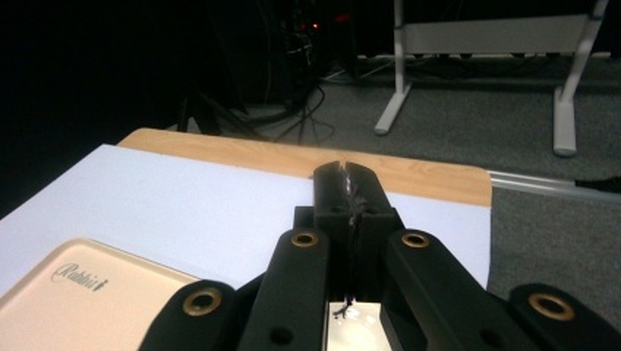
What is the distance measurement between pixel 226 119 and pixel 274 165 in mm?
1267

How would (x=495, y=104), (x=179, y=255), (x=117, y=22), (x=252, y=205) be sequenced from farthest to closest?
(x=495, y=104), (x=117, y=22), (x=252, y=205), (x=179, y=255)

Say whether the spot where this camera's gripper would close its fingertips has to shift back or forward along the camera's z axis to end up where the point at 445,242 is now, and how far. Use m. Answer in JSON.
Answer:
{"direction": "forward", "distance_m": 0.268}

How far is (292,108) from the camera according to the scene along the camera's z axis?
188.5cm

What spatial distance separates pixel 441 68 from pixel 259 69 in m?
1.128

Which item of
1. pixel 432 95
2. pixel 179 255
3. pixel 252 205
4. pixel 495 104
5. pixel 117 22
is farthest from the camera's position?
pixel 432 95

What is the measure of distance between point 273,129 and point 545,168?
1.297 m

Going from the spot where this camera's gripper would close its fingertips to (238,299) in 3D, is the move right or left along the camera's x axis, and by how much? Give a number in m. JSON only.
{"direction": "left", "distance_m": 0.022}

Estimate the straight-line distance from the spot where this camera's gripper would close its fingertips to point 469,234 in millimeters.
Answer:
332

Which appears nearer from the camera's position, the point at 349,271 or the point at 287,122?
the point at 349,271

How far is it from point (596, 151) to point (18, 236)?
5.855 feet

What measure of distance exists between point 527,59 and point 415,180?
74.38 inches

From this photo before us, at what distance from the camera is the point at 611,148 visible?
4.068 ft

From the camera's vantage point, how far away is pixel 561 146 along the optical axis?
1.241m

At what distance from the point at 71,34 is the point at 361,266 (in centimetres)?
151.2

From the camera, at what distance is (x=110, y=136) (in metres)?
1.353

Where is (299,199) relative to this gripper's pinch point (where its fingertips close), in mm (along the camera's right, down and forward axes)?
(-24, 31, 369)

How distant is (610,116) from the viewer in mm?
1373

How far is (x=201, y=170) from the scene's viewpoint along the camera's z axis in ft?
1.933

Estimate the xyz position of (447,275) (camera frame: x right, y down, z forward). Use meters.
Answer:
(0.026, 0.019, 0.061)

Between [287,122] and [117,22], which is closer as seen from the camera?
[117,22]

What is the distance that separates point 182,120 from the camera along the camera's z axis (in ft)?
5.465

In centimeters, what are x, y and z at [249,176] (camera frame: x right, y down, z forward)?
(-10.3, 0.2, 54.7)

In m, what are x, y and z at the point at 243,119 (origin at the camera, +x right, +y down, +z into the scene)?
(-0.389, -0.330, 1.879)

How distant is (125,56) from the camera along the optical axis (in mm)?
1370

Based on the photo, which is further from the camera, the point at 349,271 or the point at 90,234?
the point at 90,234

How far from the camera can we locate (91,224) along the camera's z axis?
53.5 centimetres
